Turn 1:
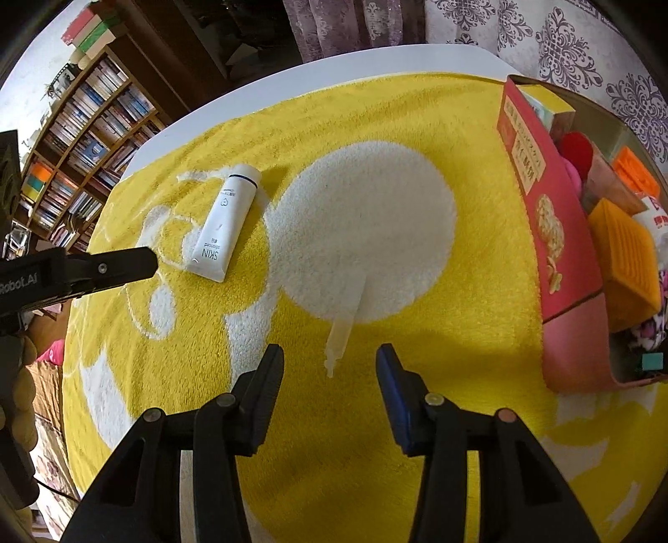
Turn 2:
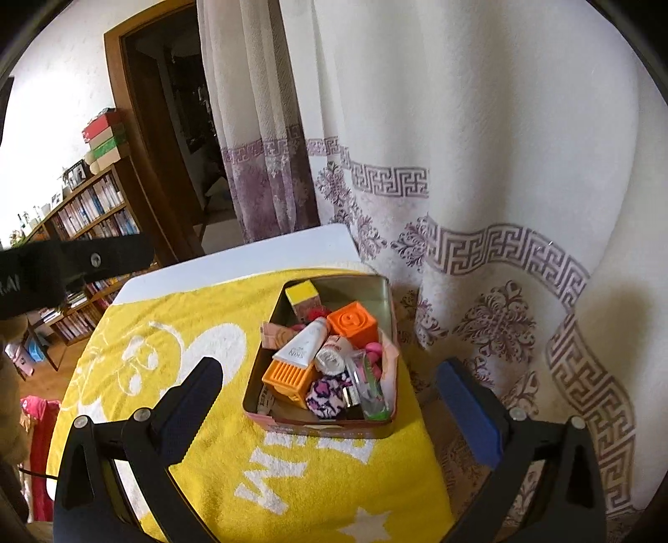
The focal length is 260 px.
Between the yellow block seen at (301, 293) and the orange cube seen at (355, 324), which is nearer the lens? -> the orange cube
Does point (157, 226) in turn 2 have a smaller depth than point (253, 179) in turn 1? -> no
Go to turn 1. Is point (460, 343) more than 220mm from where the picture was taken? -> no
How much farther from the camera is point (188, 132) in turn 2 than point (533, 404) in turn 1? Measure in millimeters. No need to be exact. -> 2481mm
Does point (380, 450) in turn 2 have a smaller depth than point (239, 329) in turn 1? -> no
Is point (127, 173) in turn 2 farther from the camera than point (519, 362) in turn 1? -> yes
